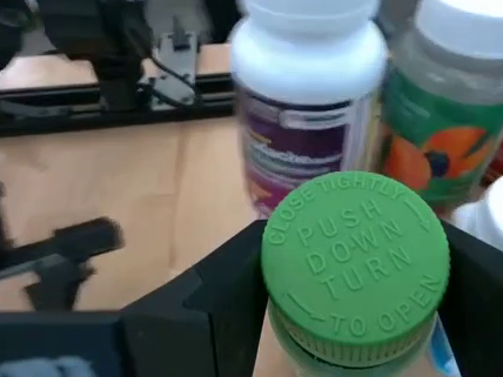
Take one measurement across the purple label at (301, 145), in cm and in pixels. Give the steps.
Actual span: about 5.3 cm
Endpoints: (244, 152), (362, 139)
Apparent span = sqrt((362 - 244)^2 + (152 - 139)^2) = 119 px
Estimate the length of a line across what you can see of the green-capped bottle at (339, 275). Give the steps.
Actual span: about 3.9 cm
Endpoints: (265, 277), (449, 273)
Apparent span = sqrt((449 - 265)^2 + (277 - 273)^2) = 184 px
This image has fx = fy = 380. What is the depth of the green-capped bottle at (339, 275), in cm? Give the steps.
Distance = focal length * actual span / apparent span = 380 * 3.9 / 184 = 8.1 cm
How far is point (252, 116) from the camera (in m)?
0.15
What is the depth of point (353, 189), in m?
0.09
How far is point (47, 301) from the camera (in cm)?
22.8
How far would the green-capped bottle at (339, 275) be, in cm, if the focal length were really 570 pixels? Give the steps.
Distance = focal length * actual span / apparent span = 570 * 3.9 / 184 = 12.1 cm
